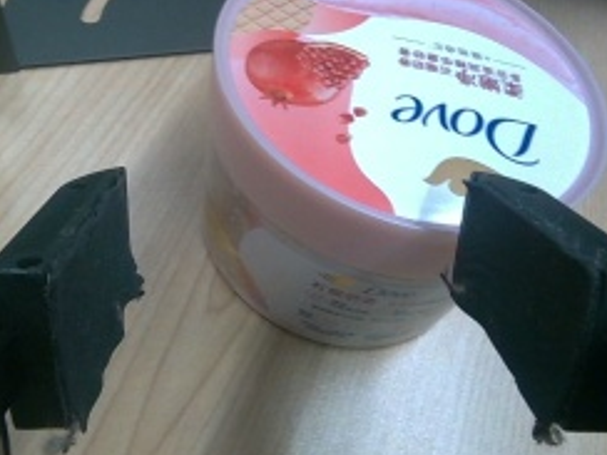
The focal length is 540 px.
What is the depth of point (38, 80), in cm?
20.6
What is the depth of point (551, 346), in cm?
7.3
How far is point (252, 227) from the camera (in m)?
0.129
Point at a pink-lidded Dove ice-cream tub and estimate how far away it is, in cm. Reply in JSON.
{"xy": [401, 83], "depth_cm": 12.5}
